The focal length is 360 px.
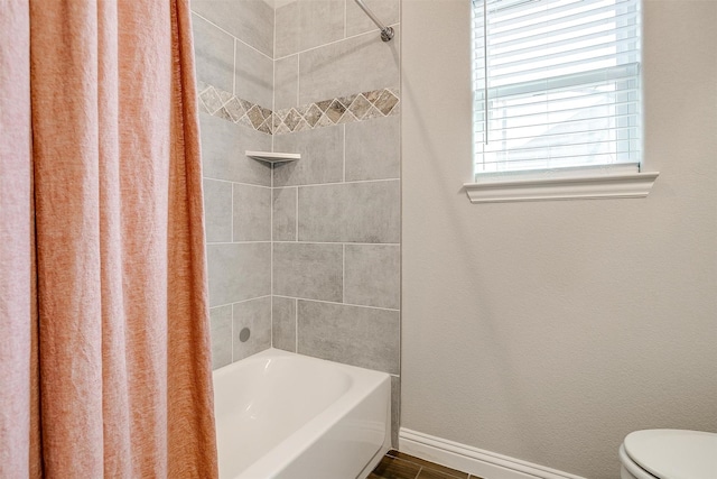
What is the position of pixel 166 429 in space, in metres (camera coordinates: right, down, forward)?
(-0.33, 0.32, 0.60)

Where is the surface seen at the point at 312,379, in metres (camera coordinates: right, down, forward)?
(-0.22, 0.68, 1.71)

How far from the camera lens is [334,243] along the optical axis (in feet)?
5.80

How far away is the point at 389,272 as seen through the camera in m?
1.64

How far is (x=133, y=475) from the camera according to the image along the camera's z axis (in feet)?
1.84

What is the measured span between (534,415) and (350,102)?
1.56m

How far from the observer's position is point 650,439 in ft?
3.28

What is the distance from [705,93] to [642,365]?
901 mm

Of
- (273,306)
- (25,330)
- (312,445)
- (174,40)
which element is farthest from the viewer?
(273,306)

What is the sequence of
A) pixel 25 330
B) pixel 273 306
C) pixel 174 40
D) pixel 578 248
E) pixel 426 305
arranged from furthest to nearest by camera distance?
pixel 273 306 → pixel 426 305 → pixel 578 248 → pixel 174 40 → pixel 25 330

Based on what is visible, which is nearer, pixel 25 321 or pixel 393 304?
pixel 25 321

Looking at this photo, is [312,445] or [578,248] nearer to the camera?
[312,445]

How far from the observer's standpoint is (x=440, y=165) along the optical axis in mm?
1515

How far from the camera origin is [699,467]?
0.89 meters

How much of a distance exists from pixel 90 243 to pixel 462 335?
134cm

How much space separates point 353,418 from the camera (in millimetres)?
1308

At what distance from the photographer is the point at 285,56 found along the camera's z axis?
6.34 ft

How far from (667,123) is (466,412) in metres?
1.27

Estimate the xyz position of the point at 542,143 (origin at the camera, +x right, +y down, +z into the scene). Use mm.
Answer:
(705, -369, 1358)

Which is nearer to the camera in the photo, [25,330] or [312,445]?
[25,330]

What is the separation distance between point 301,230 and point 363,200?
389mm

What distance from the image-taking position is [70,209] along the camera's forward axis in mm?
465

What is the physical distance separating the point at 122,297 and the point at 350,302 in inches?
49.4
